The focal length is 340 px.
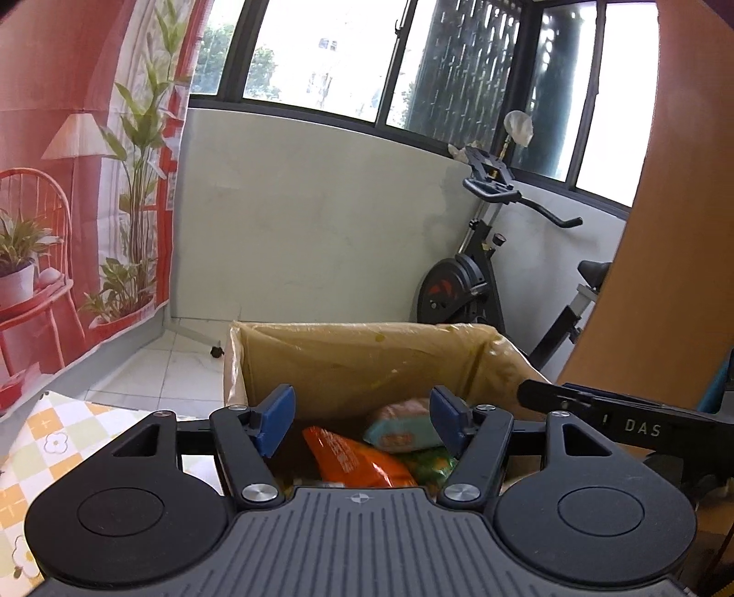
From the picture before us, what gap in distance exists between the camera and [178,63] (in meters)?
0.81

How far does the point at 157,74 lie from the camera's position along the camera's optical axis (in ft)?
2.45

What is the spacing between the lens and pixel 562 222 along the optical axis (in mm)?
1149

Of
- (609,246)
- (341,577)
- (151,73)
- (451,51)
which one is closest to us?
(341,577)

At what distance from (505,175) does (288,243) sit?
1.01 m

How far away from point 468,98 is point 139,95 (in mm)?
1599

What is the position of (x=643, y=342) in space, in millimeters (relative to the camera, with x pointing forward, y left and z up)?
(439, -488, -56)

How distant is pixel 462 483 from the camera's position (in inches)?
2.45

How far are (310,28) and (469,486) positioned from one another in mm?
1791

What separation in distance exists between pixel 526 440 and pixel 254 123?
1.49 meters

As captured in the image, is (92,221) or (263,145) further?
(263,145)

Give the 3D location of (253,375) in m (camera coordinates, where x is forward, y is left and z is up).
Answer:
(0.296, 0.097, -0.059)

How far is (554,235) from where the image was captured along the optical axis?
1.24m

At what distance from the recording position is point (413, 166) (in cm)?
150.7

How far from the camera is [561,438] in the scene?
73mm

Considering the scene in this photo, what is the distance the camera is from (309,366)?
0.31 meters

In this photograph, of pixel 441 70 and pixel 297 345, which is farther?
pixel 441 70

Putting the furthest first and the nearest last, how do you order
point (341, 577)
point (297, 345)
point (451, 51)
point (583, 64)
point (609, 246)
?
point (451, 51) > point (583, 64) > point (609, 246) > point (297, 345) > point (341, 577)

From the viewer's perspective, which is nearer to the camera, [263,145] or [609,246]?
[609,246]

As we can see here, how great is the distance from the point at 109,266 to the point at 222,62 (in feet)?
3.45

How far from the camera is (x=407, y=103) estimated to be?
1.50 meters

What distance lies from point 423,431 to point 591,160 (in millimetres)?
1542

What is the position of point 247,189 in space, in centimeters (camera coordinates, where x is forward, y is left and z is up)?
(135.1, 49.0, 51.7)
